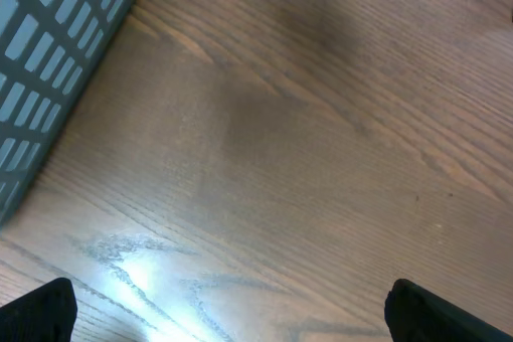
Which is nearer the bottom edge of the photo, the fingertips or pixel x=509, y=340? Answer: Pixel x=509, y=340 is closer to the bottom edge than the fingertips.
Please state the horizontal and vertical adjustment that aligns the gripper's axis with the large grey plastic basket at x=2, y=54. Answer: Go 0.12 m left and 0.06 m up.
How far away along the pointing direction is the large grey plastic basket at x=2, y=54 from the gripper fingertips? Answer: Looks like 0.12 m.
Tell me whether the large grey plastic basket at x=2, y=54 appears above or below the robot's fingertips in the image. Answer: In the image, the large grey plastic basket at x=2, y=54 is above the robot's fingertips.
